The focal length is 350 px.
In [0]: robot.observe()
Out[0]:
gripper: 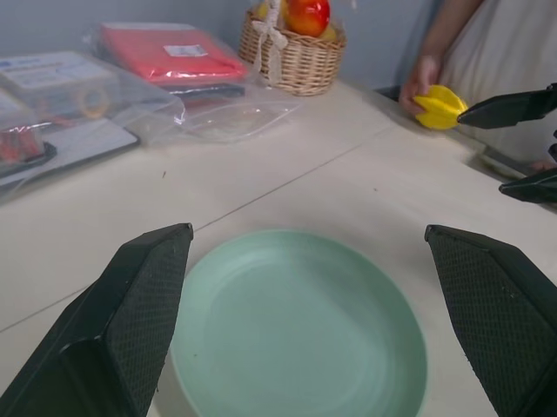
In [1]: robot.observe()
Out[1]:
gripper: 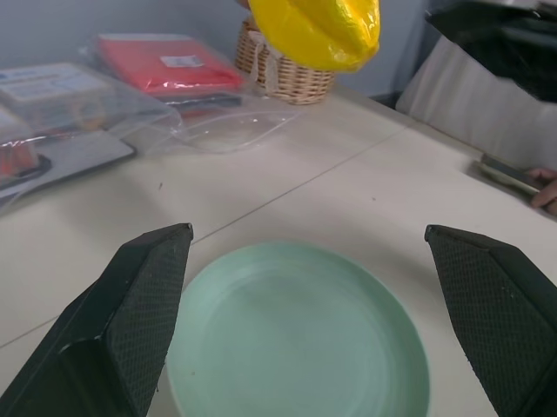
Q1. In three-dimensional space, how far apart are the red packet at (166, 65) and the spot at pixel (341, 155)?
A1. 29.0 centimeters.

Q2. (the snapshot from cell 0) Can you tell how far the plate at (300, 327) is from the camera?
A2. 27.4 centimeters.

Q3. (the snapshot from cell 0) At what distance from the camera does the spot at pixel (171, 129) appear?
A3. 42.0 centimeters.

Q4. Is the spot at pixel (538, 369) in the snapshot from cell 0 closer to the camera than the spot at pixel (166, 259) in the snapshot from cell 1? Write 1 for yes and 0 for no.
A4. 1

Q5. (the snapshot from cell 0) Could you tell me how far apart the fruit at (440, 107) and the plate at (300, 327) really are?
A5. 51.4 centimeters.

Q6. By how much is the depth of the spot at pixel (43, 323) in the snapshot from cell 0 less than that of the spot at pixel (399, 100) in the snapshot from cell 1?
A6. 51.9 centimeters.

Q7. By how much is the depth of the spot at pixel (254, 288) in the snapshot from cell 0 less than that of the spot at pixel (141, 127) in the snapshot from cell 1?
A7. 9.3 centimeters.

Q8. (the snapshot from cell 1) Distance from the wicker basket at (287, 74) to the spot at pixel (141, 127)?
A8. 30.1 centimeters.

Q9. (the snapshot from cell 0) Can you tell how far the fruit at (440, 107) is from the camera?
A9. 61.1 centimeters.

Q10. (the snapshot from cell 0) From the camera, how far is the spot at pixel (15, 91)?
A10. 35.9 centimeters.

